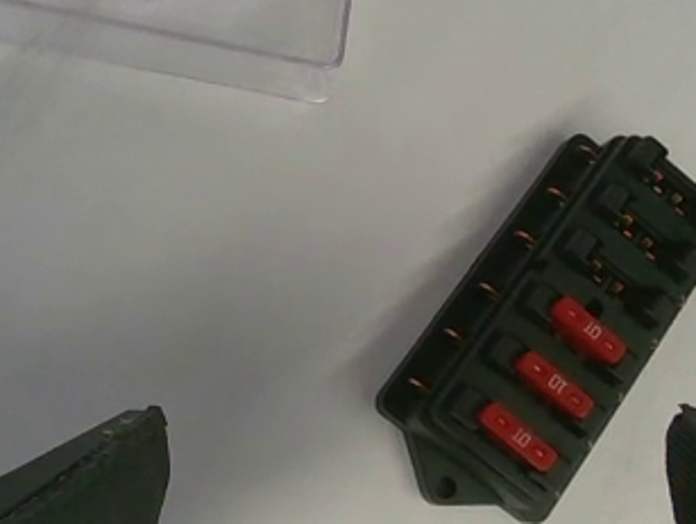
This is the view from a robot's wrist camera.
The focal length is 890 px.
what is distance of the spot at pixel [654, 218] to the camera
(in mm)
approximately 219 mm
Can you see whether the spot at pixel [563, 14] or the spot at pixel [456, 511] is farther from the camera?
the spot at pixel [563, 14]
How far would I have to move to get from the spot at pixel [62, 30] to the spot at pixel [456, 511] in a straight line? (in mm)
approximately 156 mm
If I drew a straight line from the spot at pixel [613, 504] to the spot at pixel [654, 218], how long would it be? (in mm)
approximately 76 mm
